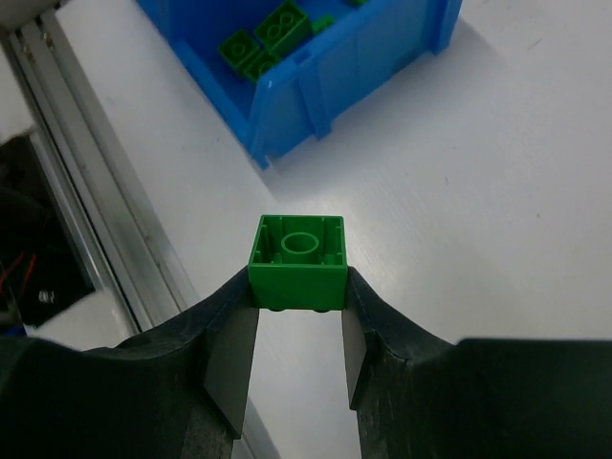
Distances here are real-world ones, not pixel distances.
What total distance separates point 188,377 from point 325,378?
0.253 meters

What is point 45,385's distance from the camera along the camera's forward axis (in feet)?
0.120

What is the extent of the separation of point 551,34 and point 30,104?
0.537 meters

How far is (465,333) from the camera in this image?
0.957 feet

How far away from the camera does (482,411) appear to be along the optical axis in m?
0.031

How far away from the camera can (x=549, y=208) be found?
304mm

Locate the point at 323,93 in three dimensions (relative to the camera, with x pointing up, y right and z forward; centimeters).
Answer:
(10.4, 0.7, 29.1)

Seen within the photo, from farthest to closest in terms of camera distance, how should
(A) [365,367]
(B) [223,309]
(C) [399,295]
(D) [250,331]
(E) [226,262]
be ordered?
(E) [226,262]
(C) [399,295]
(D) [250,331]
(B) [223,309]
(A) [365,367]

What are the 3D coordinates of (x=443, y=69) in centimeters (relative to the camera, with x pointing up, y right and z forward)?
(14.7, 12.0, 34.8)

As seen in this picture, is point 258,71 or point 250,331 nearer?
point 250,331

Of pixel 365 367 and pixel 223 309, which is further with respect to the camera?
pixel 223 309

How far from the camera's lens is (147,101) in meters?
0.390

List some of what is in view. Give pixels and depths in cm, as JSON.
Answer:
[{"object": "bin", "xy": [316, 76], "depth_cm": 26.7}, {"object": "green lego", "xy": [296, 262], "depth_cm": 13.4}]

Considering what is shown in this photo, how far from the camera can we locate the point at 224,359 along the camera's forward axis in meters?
0.091

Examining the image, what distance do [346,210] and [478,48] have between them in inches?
7.82

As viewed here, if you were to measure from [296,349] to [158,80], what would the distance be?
1.014ft

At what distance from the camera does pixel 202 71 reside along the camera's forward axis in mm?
322

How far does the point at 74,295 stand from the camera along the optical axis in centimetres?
34.0
